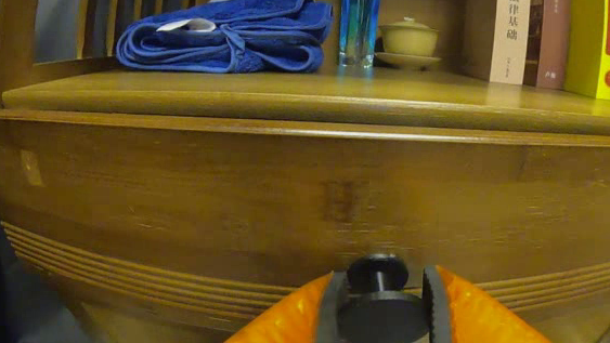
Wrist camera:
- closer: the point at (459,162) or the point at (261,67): the point at (459,162)
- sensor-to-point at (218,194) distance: 158 mm
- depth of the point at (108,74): 275 mm
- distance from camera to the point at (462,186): 145 mm
